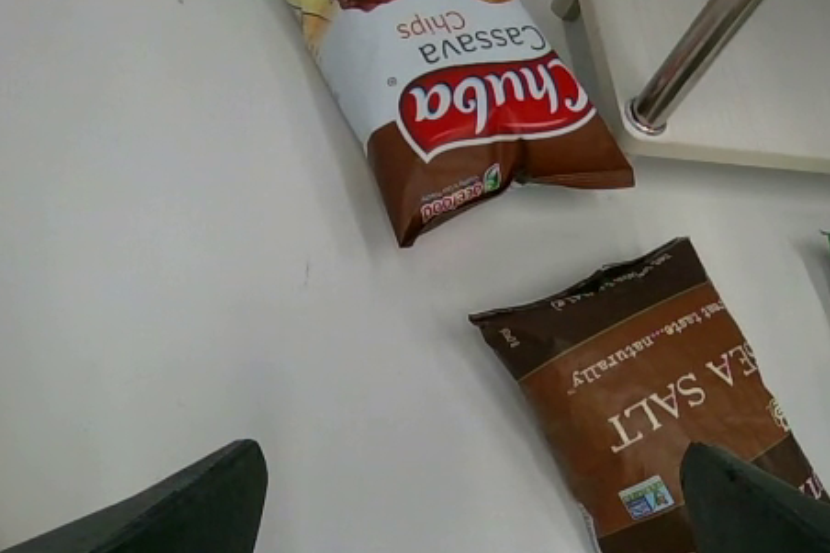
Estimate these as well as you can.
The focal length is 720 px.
**The metal leg at x=715, y=19 sits on which side of the fingers, left or right?**
right

**How deep is the metal leg at x=715, y=19 relative to the fingertips, in the gripper's pointing direction?**
31.5cm

